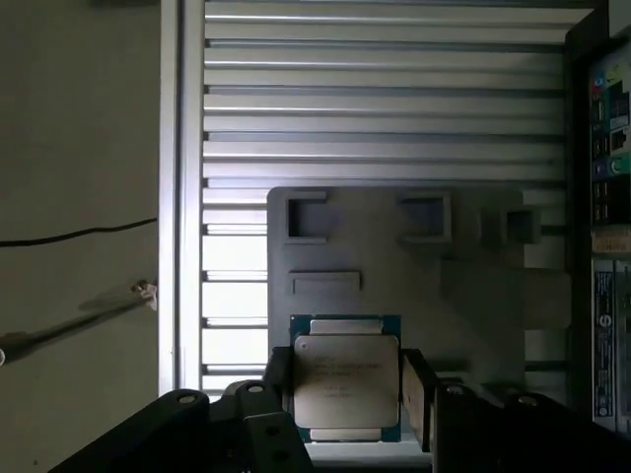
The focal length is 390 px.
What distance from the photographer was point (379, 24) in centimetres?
33.5

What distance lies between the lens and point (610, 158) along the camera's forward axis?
0.973 feet

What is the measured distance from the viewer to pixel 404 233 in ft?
1.07

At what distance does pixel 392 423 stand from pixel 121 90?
126.9 centimetres

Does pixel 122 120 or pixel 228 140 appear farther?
pixel 122 120

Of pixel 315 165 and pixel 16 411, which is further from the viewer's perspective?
pixel 16 411

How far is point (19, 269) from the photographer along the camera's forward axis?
1135mm

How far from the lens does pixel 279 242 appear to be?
324 millimetres

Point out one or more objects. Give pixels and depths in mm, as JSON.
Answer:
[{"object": "cpu", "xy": [345, 386], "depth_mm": 156}, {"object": "fixture plate", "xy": [395, 256], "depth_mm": 327}]

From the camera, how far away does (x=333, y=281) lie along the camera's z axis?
0.31 m

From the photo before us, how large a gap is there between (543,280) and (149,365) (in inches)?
46.60

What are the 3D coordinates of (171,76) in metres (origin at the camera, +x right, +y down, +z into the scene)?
(-0.123, -0.140, 0.328)

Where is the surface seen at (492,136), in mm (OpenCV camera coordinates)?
(153, -91, 336)

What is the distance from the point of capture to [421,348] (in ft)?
1.08

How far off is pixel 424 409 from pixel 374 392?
4.1cm

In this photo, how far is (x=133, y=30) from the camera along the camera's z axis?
1.14m

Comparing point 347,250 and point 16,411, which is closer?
point 347,250

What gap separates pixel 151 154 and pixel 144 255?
30.1cm
